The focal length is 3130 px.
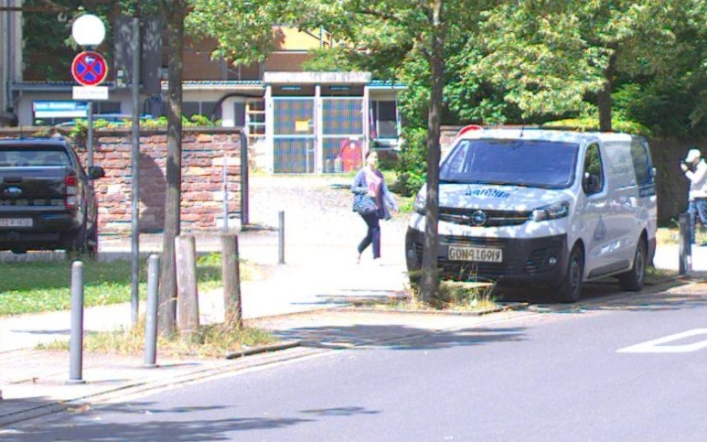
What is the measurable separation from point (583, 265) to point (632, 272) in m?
1.74

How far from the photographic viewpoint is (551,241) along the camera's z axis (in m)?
34.1

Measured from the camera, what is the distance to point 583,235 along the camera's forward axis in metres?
34.2

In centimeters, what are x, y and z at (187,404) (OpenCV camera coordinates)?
(-105, 114, 1980)

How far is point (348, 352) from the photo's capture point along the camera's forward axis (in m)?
25.2

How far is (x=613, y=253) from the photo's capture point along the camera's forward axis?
35.0 meters

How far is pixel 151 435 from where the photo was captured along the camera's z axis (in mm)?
17378

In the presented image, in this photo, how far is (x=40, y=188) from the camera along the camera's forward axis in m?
42.3

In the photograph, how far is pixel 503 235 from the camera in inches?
1346

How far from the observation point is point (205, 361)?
23274 millimetres

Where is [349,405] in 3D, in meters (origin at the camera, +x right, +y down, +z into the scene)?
(-0.02, 1.13, 19.30)

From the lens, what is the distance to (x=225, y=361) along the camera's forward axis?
23402 millimetres

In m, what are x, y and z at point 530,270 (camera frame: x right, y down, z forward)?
(1.93, 0.54, 34.26)
